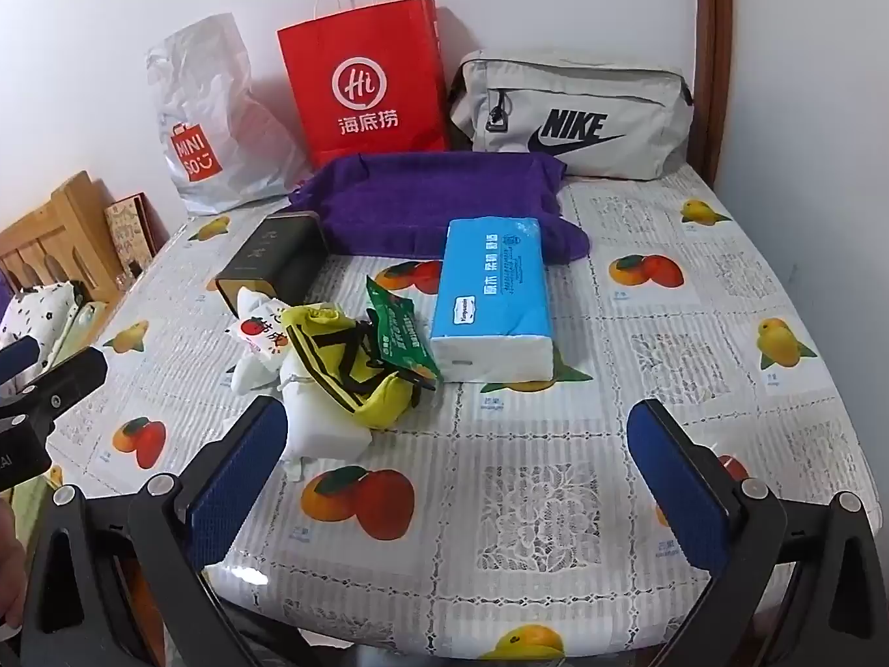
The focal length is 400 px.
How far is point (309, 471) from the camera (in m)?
0.262
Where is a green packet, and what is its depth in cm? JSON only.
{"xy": [400, 346], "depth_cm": 31.1}
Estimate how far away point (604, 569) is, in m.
0.188
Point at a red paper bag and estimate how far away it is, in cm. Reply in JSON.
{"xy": [364, 69], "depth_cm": 52.1}
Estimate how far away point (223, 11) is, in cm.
52.5
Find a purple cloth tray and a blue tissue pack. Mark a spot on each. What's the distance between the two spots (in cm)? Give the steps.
Purple cloth tray: pixel (378, 204), depth ~ 54.5 cm
Blue tissue pack: pixel (490, 328), depth ~ 28.1 cm
Gap across the image ~ 19.5 cm
Depth gap = 54.5 - 28.1 = 26.4 cm
Straight-line distance = sqrt(gap across the image**2 + depth gap**2) = sqrt(19.5**2 + 26.4**2) = 32.8 cm
